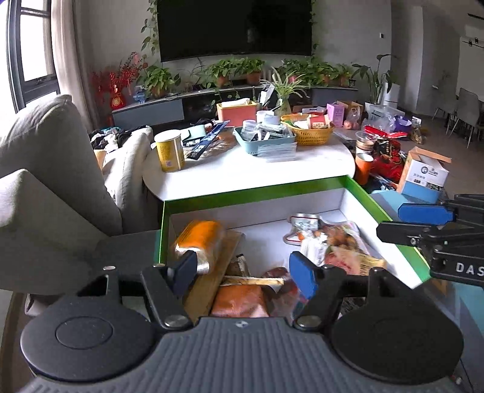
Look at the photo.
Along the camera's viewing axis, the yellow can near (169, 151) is 662 mm out.
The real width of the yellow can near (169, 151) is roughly 81 mm.
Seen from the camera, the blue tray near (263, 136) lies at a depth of 742 mm.
